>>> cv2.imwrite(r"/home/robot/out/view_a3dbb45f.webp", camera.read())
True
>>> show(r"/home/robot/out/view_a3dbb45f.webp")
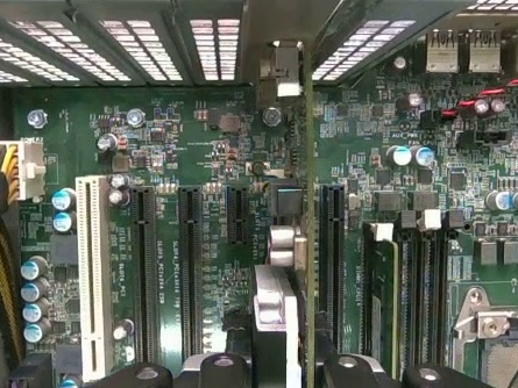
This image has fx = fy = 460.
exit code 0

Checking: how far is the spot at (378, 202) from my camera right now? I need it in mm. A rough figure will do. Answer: That's 200 mm.
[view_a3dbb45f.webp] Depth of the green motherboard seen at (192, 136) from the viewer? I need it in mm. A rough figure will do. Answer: 197 mm, roughly.
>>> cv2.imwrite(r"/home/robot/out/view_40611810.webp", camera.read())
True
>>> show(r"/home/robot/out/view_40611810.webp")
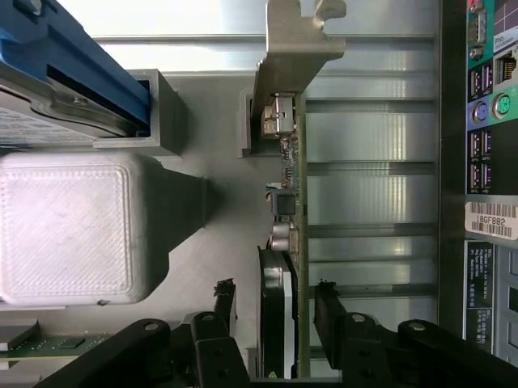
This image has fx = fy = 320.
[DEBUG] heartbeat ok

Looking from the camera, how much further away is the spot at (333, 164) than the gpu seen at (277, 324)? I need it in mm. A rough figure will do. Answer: 80 mm, approximately.
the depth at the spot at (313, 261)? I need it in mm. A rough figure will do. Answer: The depth is 205 mm.
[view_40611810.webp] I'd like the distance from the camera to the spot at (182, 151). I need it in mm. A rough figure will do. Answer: 196 mm, roughly.
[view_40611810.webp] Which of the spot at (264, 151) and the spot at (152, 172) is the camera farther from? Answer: The spot at (264, 151) is the farther one.
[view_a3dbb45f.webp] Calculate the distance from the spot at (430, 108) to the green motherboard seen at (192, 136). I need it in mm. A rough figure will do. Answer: Just about 105 mm.
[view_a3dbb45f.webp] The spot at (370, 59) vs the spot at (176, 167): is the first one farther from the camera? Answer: No
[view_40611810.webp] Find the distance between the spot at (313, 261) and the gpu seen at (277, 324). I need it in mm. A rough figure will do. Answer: Around 88 mm, point to point.
